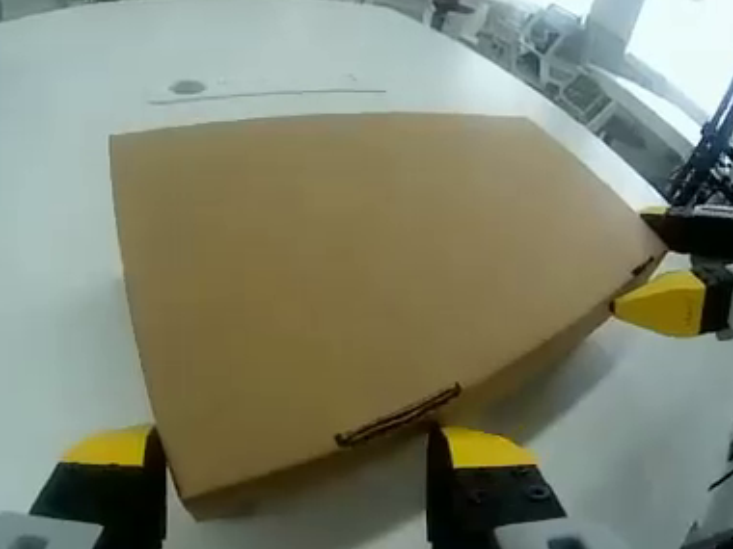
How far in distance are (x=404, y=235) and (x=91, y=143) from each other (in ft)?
0.971

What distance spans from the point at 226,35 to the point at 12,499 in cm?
64.1

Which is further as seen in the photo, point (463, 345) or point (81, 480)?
point (463, 345)

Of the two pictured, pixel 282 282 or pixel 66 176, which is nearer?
pixel 282 282

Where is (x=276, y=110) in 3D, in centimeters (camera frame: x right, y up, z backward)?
(-8.7, 16.7, -38.3)

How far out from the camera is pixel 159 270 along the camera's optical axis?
0.112m

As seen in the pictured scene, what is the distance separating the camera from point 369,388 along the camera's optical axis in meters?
0.107

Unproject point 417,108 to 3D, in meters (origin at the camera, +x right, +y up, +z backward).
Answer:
(0.069, 0.202, -0.472)

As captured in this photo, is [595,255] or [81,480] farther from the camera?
[595,255]

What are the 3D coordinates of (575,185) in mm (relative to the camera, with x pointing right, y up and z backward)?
(134, 52, -227)

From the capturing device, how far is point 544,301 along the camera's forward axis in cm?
14.9

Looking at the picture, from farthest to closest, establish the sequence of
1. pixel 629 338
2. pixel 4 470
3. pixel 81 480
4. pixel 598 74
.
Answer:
pixel 598 74 > pixel 629 338 > pixel 4 470 > pixel 81 480

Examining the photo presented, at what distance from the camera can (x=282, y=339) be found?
0.109 m

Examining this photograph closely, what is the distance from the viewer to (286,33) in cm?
58.4

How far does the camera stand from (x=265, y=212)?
13.7 centimetres

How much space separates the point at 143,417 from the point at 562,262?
0.204 m

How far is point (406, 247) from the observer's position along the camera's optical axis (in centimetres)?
14.6

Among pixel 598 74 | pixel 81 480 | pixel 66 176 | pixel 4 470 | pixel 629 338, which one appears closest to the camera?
pixel 81 480

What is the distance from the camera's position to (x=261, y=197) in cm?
14.2

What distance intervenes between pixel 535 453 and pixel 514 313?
12.1 centimetres

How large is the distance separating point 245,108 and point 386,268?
311 millimetres

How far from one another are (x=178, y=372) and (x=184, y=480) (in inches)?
1.14

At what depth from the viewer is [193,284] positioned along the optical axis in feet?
0.368
